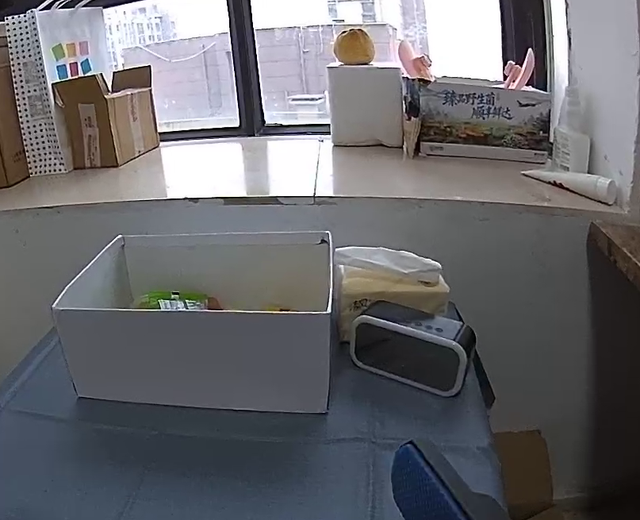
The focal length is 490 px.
> What's the z-distance of pixel (158, 139) from the camera?
1.153 metres
> what is distance of pixel (410, 302) to the camera
0.573 metres
> Find the depth of pixel (288, 284).
0.640 metres
> Roughly how far is pixel (192, 295) from pixel (115, 257) in the actual scene?
0.115 metres
> What's the depth to pixel (115, 257)?
0.603 metres
